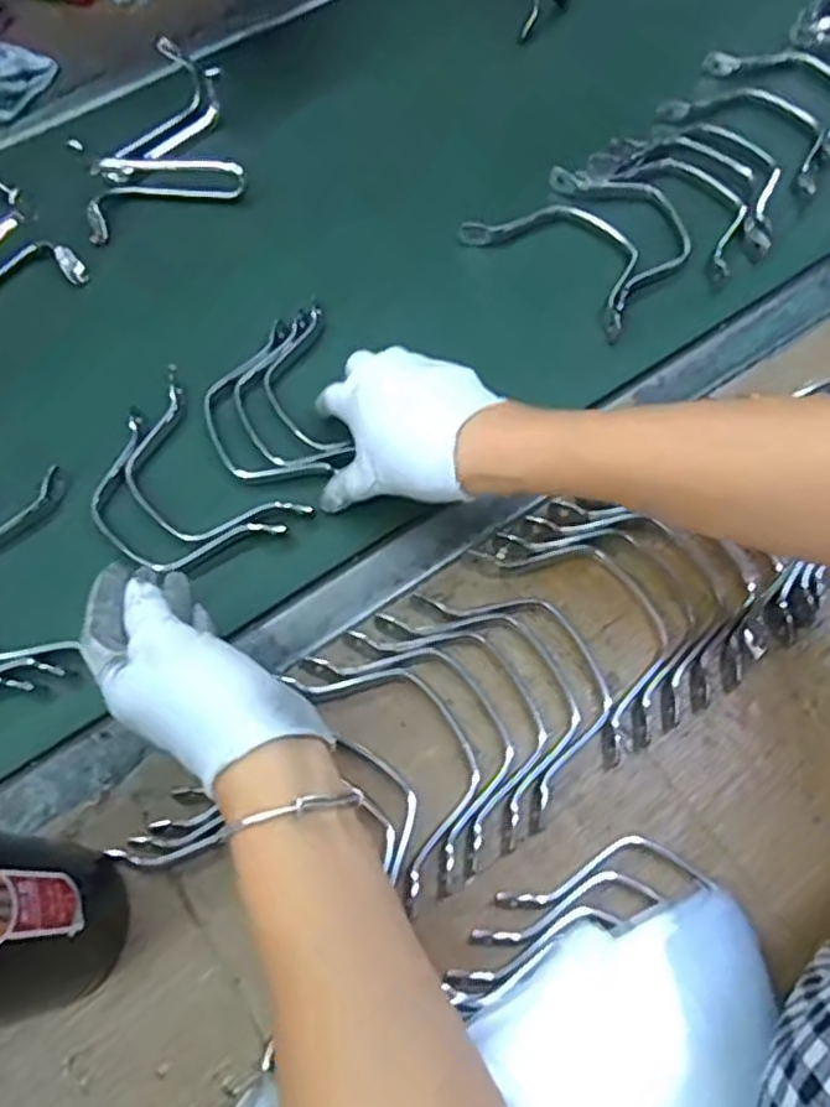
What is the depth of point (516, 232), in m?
0.573
